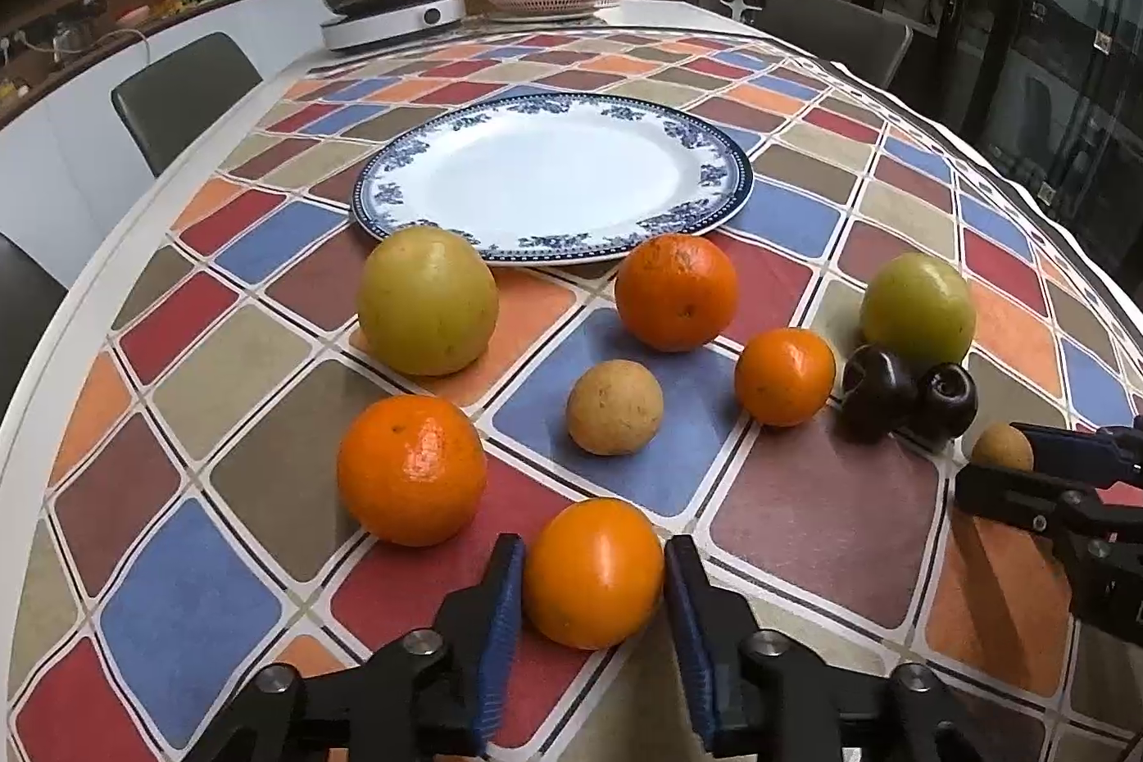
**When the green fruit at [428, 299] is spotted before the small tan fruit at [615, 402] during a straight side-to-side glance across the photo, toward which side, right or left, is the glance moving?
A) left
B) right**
B

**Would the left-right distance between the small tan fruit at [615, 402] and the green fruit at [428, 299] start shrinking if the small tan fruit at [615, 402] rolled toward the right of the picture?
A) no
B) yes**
A

